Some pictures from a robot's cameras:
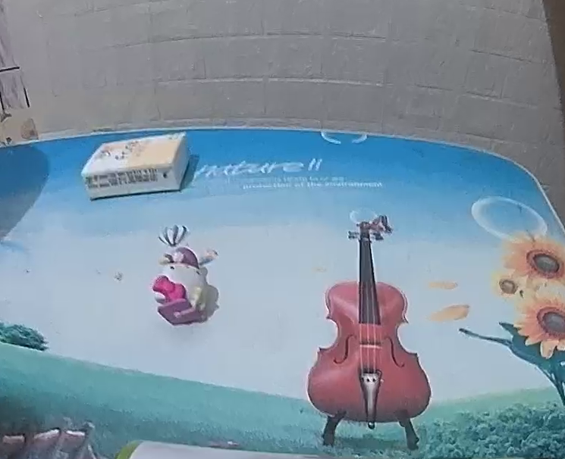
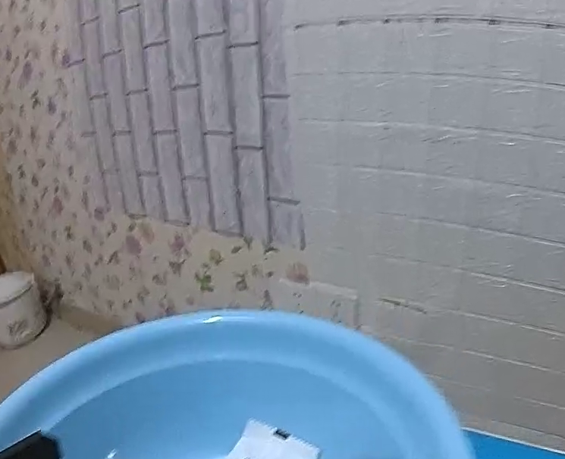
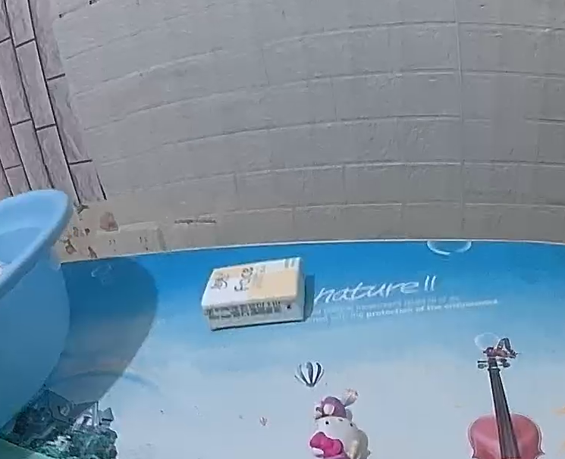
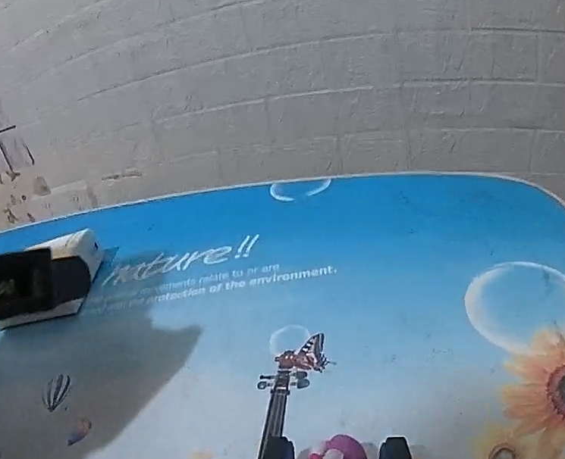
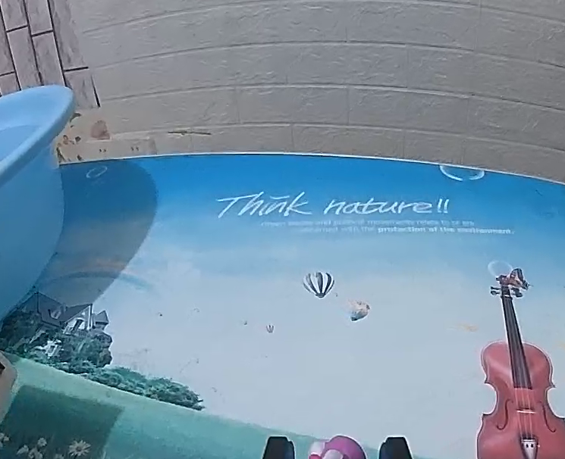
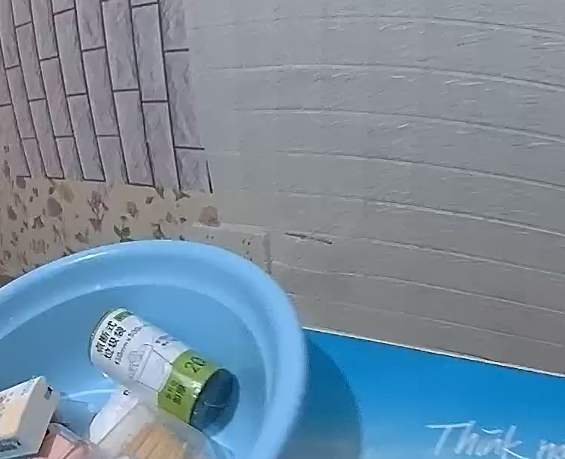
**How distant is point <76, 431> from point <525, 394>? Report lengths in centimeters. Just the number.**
31.9

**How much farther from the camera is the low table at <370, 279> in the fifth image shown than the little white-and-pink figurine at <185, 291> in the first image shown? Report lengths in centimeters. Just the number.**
5.7

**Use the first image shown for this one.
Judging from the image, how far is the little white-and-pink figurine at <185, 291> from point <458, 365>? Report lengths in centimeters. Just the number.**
11.6

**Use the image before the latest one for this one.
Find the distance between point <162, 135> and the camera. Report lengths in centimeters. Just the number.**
90.4

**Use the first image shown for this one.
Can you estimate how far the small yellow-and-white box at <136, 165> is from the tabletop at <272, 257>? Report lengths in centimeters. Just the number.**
11.1

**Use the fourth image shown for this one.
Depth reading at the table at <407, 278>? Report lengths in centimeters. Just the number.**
18.3

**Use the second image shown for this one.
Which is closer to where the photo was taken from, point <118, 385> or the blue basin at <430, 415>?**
blue basin at <430, 415>

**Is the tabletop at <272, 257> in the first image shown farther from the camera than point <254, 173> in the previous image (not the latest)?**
nope

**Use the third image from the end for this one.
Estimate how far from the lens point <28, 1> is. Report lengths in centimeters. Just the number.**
63.1

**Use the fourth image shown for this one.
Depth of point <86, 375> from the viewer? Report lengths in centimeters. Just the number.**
17.9

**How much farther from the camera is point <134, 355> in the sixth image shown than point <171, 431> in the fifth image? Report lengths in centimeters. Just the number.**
9.6

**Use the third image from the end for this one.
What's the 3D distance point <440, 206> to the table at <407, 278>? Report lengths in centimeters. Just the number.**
5.6

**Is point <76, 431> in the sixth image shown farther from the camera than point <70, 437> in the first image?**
yep

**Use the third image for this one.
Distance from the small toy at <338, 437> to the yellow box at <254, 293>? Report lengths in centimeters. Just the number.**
12.2

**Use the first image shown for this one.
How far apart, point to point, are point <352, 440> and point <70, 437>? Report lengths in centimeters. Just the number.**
10.5

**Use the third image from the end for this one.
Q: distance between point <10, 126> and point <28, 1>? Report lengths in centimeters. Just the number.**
27.0

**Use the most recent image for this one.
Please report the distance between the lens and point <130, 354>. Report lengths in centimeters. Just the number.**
27.7

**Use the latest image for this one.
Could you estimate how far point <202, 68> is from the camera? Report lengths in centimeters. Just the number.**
77.5

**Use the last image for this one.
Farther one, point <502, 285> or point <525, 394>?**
point <502, 285>

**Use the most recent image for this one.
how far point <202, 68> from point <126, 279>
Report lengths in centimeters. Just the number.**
55.5

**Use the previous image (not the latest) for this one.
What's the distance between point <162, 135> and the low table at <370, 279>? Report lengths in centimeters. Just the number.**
75.3

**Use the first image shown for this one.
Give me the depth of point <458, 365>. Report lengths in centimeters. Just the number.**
17.0

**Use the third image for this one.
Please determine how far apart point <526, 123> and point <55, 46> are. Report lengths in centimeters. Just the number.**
85.5

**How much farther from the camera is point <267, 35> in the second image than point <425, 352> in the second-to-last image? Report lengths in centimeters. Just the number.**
54.0

